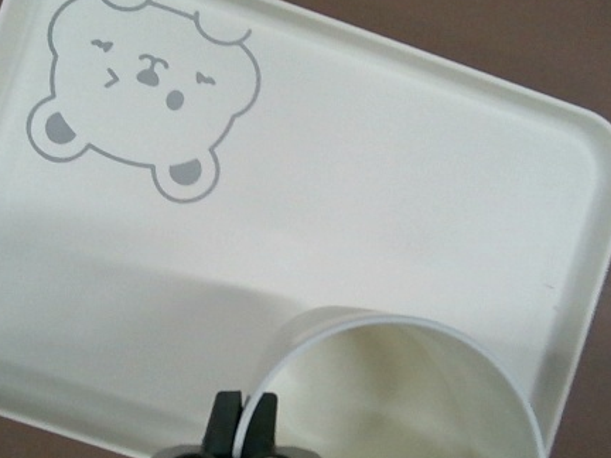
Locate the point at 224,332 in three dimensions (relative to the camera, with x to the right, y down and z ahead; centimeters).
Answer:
(-3.9, 4.9, 25.7)

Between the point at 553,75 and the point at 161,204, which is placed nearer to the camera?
the point at 161,204

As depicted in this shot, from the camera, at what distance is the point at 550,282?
0.898 feet

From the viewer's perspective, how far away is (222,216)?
10.18 inches

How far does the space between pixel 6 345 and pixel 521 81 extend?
0.279 m

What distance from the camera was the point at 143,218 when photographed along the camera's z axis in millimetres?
255

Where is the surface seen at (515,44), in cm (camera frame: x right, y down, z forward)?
(10.4, -9.2, 27.8)

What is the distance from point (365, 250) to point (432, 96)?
0.082 m

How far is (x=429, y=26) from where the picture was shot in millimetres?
274

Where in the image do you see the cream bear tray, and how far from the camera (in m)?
(359, 173), 0.266 m

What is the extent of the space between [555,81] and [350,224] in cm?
12.6

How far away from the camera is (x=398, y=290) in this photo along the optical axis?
0.872ft

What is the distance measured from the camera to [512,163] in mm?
273

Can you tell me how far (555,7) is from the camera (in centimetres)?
28.1

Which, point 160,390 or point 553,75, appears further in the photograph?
point 553,75

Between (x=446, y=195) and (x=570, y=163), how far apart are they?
6.5 cm

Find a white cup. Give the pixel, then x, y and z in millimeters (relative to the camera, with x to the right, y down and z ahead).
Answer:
[430, 430], at (45, 73, 198)

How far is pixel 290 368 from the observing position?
21.5cm
